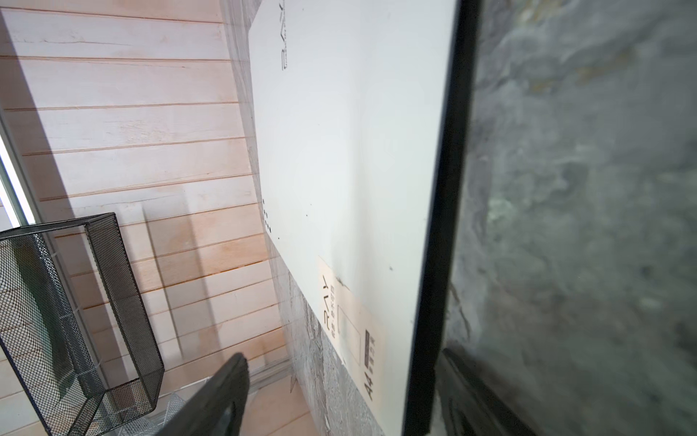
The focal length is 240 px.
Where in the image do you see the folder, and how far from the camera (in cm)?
(339, 151), 12.6 cm

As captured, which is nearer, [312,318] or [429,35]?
[429,35]

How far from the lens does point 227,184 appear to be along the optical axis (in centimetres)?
55.7

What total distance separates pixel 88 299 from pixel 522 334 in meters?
0.709

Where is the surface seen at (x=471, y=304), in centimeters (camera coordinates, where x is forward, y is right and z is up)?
(8.6, 4.6, -2.7)

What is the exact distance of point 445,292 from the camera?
95mm

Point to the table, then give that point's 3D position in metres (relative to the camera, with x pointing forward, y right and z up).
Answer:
[585, 226], at (0.054, 0.055, 0.000)

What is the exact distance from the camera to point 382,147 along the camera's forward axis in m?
0.094

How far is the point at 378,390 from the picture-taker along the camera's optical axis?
0.411 ft

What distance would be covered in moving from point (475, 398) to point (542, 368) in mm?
21

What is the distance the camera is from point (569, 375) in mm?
63

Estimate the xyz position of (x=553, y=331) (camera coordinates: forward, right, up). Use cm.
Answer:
(6.4, 5.6, -2.7)

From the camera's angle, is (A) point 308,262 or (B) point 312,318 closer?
(A) point 308,262

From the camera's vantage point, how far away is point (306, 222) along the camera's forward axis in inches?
7.68

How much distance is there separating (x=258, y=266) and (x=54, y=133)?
43.3cm

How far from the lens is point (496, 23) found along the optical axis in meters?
0.062

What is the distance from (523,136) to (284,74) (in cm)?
18.0

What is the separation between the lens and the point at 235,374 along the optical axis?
0.082m

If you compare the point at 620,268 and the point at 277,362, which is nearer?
the point at 620,268
